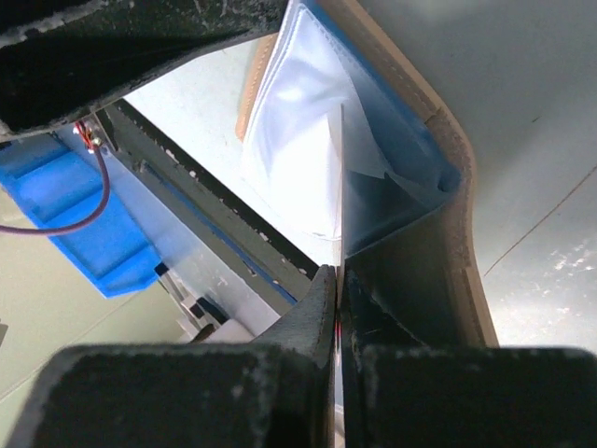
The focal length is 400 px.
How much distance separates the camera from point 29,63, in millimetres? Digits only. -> 99
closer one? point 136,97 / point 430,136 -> point 430,136
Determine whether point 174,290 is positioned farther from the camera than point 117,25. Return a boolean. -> true
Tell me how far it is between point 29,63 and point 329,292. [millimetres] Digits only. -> 91
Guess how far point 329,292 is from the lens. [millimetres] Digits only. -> 112
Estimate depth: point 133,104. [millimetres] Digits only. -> 305
